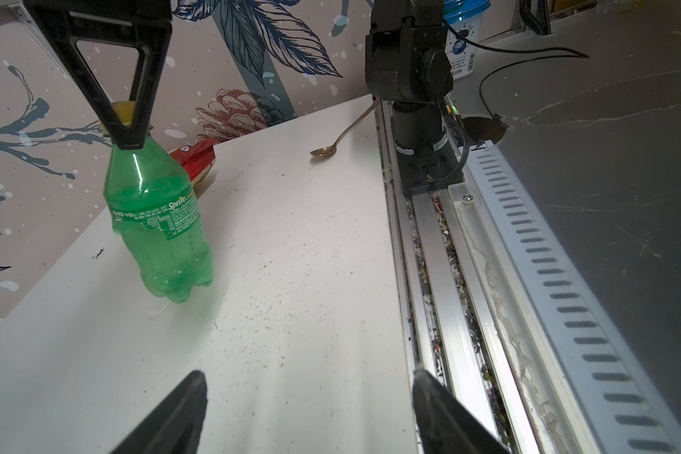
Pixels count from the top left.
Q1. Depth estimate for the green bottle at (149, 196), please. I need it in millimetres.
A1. 197 mm

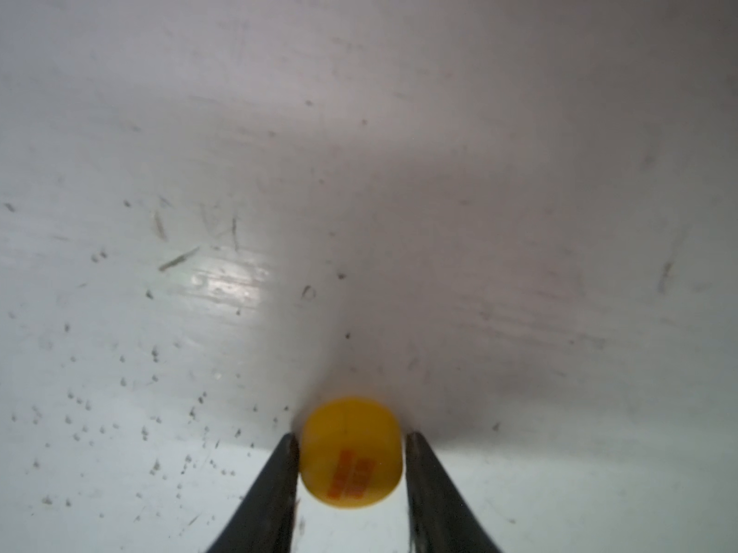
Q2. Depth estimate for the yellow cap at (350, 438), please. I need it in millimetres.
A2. 80 mm

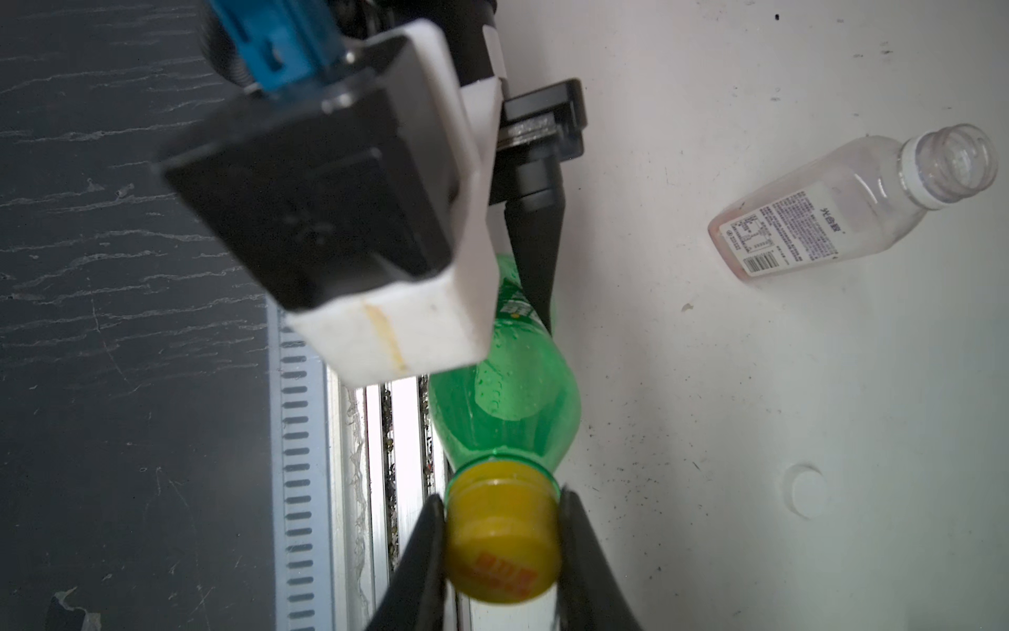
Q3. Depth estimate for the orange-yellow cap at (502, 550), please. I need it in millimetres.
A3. 79 mm

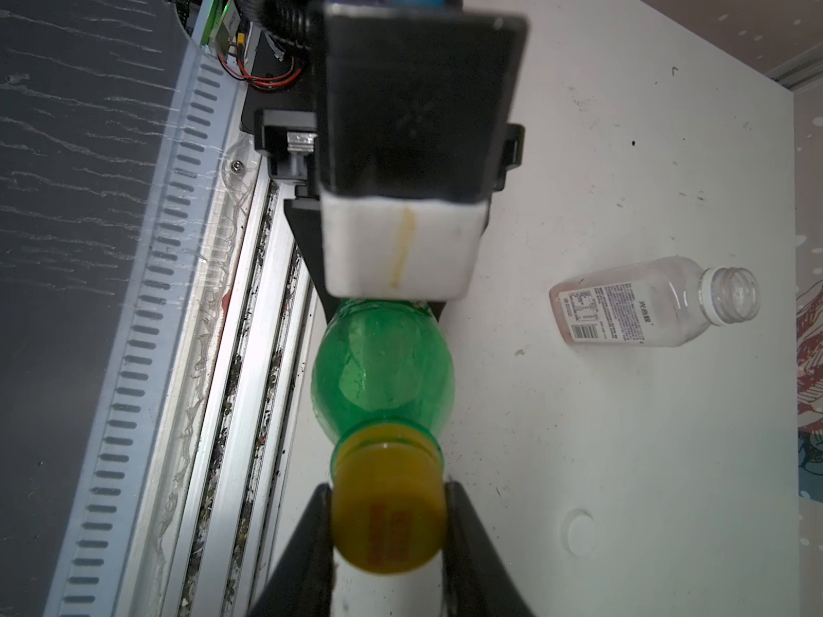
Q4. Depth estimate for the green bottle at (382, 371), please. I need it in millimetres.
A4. 115 mm

